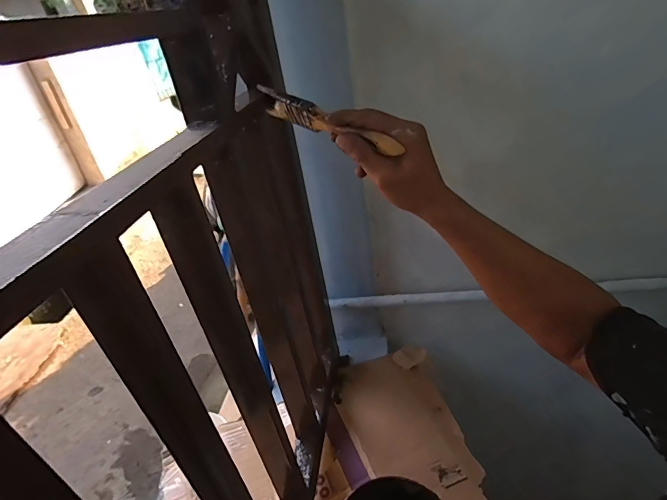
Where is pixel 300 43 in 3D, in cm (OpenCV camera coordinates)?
(-4.5, -28.5, 54.3)

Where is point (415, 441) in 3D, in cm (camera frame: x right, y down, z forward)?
(13.6, 31.6, 64.3)

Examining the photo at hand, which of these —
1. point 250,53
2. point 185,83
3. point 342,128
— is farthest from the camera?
point 250,53

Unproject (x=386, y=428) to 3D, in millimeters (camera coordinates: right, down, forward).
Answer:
(90, 303, 659)

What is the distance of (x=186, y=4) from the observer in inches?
11.67

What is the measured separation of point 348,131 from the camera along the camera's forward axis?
15.29 inches

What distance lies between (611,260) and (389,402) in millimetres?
430

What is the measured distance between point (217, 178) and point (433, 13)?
382 mm

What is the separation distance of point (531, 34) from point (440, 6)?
129mm

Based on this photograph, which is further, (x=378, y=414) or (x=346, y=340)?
(x=346, y=340)

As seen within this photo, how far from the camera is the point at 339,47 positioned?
0.542 meters

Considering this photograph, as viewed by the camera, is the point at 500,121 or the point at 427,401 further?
the point at 427,401

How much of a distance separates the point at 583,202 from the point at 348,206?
14.12 inches

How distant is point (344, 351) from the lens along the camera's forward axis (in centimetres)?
83.9

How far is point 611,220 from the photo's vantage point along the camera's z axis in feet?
1.726

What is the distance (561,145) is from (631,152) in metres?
0.092

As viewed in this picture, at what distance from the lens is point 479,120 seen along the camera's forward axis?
58.6 cm

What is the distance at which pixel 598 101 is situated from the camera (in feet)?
1.411

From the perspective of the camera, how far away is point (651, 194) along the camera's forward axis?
0.453 meters

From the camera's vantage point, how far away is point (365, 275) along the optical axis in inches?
29.75

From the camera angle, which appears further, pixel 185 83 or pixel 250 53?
pixel 250 53

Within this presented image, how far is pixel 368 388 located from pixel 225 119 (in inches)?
22.06

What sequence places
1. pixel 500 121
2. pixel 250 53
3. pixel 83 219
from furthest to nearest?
pixel 500 121 → pixel 250 53 → pixel 83 219
